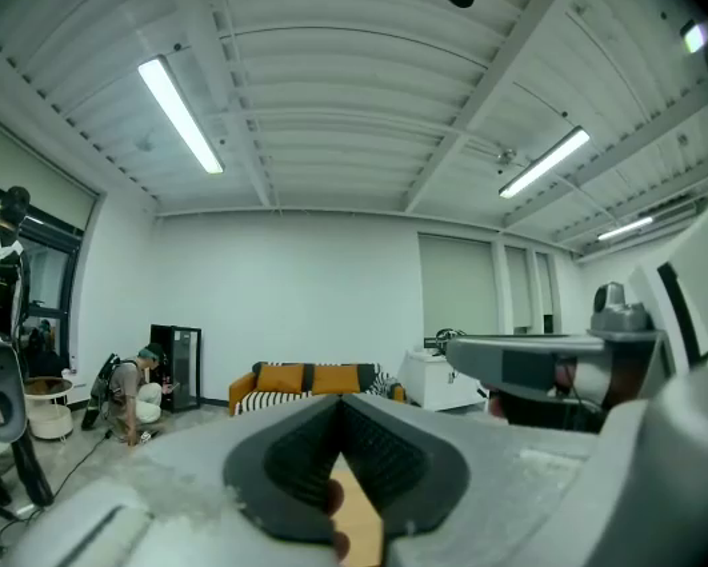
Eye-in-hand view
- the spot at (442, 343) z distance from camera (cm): 229
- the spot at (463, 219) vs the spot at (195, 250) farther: spot at (463, 219)
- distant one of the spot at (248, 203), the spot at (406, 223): spot at (406, 223)
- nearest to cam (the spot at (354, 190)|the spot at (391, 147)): spot at (391, 147)
